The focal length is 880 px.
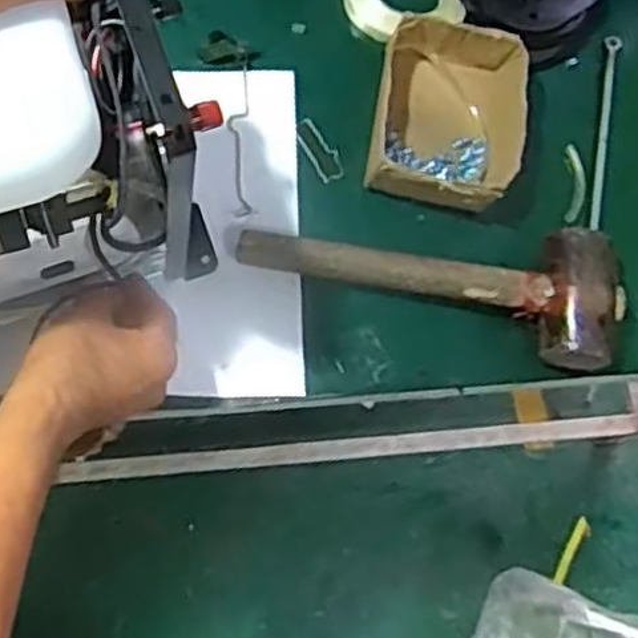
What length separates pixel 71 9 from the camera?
1.444 feet

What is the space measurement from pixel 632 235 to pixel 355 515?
73.6 cm

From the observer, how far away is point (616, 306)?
2.214 feet

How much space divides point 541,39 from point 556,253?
0.190m

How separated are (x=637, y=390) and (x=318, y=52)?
2.762 ft

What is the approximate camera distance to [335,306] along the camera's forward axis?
685mm

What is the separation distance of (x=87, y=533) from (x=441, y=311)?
81.5 centimetres

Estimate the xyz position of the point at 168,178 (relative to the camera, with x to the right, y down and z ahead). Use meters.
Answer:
(-0.082, -0.076, 0.464)

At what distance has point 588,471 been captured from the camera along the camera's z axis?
145.4cm

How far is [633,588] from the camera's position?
143.6cm

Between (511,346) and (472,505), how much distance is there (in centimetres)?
76.8

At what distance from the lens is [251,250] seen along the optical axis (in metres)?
0.667

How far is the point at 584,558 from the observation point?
1439 mm

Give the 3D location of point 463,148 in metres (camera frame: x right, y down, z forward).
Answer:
(0.114, -0.140, 0.727)

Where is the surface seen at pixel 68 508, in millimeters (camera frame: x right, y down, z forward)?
(-374, 279, 1299)

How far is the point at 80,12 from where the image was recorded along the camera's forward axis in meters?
0.446

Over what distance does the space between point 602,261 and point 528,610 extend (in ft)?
2.400

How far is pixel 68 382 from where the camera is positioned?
497mm
